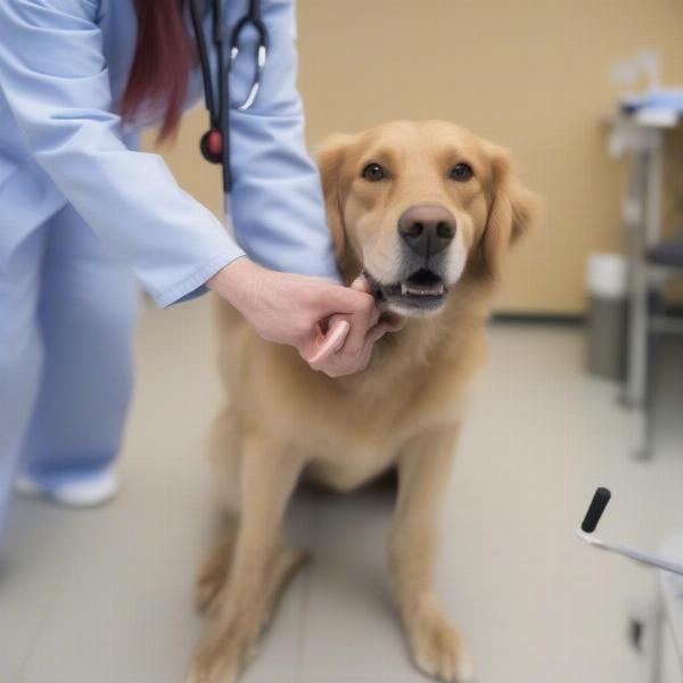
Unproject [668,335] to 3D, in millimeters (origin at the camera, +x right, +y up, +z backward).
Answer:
(1101, 21, -2551)

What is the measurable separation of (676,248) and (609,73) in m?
0.82

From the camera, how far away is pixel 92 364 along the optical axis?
1396mm

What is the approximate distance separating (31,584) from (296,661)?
1.61 feet

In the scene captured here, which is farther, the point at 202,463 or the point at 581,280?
the point at 581,280

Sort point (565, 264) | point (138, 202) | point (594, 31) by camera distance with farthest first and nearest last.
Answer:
point (565, 264) > point (594, 31) > point (138, 202)

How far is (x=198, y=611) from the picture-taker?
1239mm

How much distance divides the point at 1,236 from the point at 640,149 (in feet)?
5.69

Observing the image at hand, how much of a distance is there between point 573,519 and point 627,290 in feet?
3.23

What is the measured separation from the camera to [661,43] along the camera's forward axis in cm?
223

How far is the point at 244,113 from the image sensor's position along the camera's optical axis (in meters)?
1.02

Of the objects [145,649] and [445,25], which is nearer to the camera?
[145,649]

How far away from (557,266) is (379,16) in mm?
1081

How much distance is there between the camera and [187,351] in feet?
7.51

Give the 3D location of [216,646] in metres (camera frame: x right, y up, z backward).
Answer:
(-0.18, -0.45, -1.12)

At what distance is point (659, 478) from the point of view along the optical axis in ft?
5.39

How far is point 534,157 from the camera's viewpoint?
2.36 meters

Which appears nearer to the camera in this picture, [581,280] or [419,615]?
[419,615]

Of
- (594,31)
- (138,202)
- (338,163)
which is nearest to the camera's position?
(138,202)

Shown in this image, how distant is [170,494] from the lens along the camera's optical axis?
1.56m

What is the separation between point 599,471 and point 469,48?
114 cm

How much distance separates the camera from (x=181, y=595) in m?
1.28

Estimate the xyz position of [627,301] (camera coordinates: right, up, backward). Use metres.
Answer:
(0.85, 0.12, -2.25)
